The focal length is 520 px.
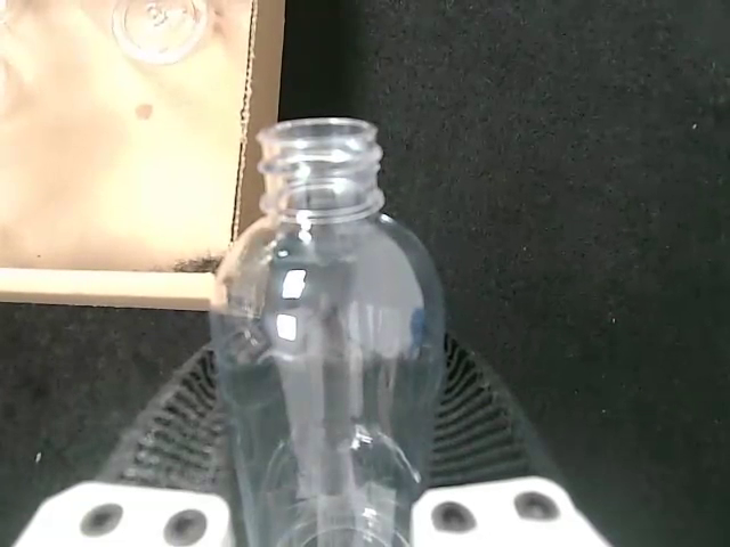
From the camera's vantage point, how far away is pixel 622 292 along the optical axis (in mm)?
178

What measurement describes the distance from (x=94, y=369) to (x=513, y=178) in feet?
0.540

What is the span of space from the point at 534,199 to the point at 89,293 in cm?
14.7

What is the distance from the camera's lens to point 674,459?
16.8 centimetres

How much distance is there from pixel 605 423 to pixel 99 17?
237mm

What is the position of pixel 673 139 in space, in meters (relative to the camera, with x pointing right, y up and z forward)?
(0.113, 0.046, 0.186)

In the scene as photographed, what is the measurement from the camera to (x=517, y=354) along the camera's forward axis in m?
0.177

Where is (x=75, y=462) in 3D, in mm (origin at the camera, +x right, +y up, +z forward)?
(-97, -67, 179)

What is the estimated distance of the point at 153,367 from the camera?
0.601ft

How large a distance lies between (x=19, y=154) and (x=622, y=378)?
231 mm

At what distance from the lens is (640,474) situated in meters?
0.168

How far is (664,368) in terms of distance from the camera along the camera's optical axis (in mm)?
173

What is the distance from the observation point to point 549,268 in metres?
0.181

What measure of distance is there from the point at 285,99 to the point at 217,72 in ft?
0.088

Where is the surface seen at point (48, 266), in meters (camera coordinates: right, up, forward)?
(-0.111, 0.000, 0.187)

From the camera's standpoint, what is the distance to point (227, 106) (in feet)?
0.630

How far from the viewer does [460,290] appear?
18.1 cm

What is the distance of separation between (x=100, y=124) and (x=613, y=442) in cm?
21.2
